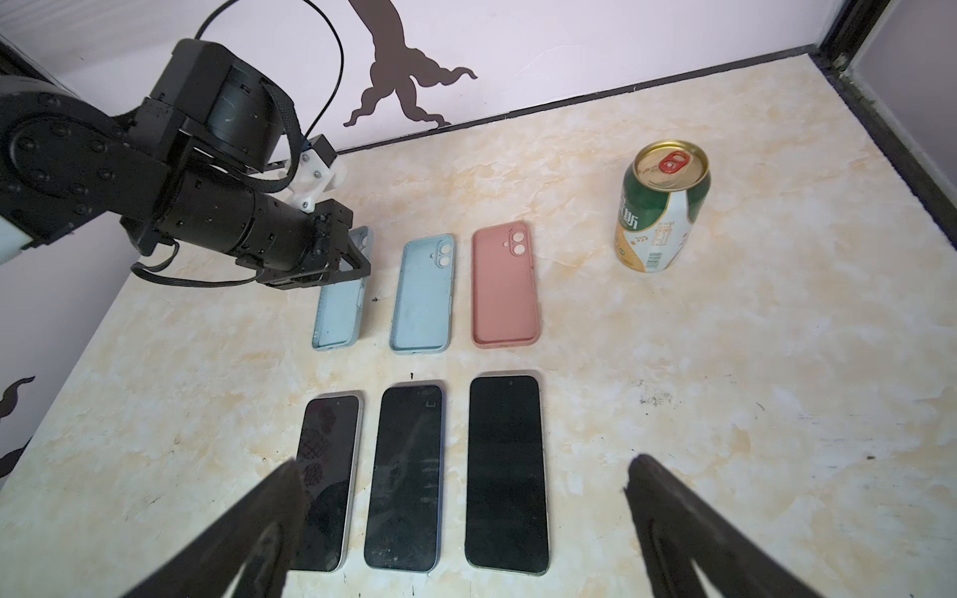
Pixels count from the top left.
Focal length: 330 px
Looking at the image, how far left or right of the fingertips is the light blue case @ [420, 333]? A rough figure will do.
Left: 6 cm.
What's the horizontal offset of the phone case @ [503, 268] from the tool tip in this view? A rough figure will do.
Right: 4 cm.
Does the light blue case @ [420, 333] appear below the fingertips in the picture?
No.
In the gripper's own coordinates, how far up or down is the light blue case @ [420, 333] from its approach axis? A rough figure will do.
Down: 13 cm.
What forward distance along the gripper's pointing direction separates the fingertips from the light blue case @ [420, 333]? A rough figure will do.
27 cm.
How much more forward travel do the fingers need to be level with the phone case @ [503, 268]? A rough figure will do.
31 cm.
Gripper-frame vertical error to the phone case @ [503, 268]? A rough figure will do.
Down: 7 cm.
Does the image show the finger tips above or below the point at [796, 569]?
Above.
